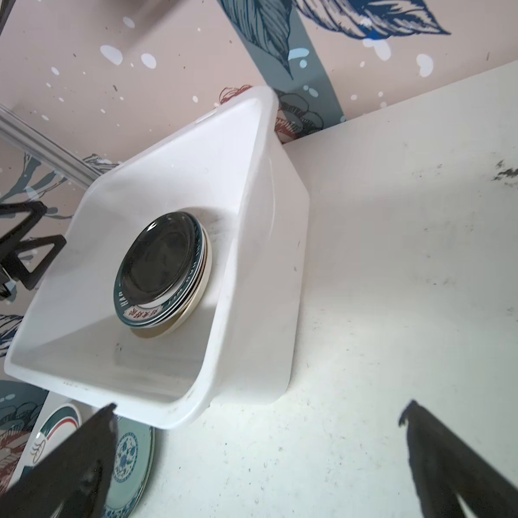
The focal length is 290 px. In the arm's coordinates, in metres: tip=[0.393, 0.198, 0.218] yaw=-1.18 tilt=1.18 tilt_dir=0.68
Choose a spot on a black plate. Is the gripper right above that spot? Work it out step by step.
Black plate: at (161, 252)
Where the gripper would land: (406, 452)
Offset right in the picture ≈ -0.282 m
Offset up in the picture ≈ 0.261 m
Picture right, in the arm's axes = (cos(yaw), sin(yaw)) = (cos(-1.18), sin(-1.18)) = (0.381, -0.925)
Picture up, in the arm's axes = (-sin(yaw), cos(yaw)) = (0.925, 0.381)
Move = offset right × picture right + offset up × picture up = -0.282 × (0.381, -0.925) + 0.261 × (0.925, 0.381) = (0.134, 0.360) m
New position = tip + move = (0.393, 0.198) + (0.134, 0.360) = (0.527, 0.558) m
Distance to move = √(0.134² + 0.360²) = 0.384 m
Lined up (within 0.02 m)? 0.384 ≥ 0.02, so no
